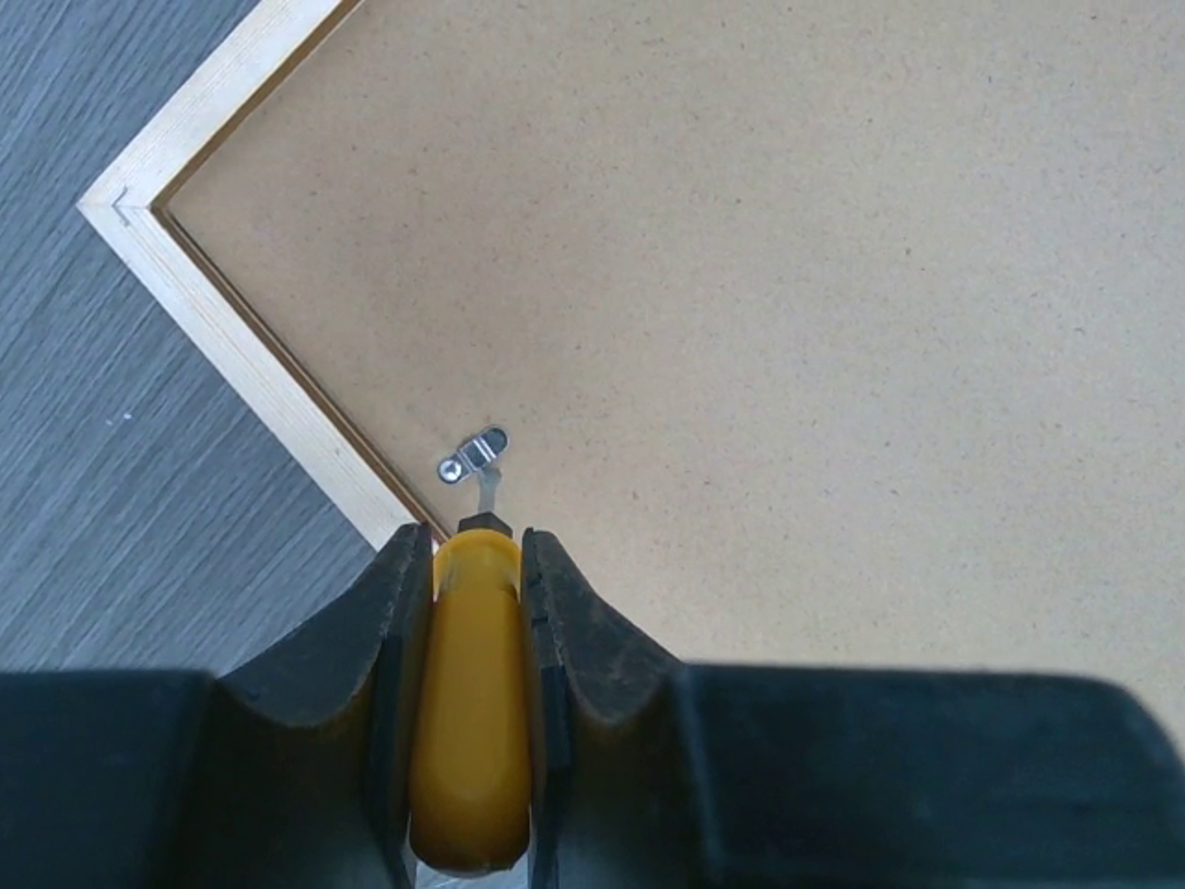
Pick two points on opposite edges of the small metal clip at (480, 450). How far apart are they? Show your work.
True size ≈ 2.2 cm
Opposite edges: (439, 476), (507, 434)
Apparent size = √((507 − 439)² + (476 − 434)²) = 80 px
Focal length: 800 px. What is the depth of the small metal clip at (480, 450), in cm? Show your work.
Distance from the camera = focal length × true size / apparent size = 800 × 2.2 / 80 = 22.0 cm
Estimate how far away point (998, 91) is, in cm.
18.8
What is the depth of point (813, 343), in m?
0.205
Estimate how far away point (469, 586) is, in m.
0.120
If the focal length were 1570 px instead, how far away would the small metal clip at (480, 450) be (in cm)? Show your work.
Distance from the camera = focal length × true size / apparent size = 1570 × 2.2 / 80 = 43.2 cm
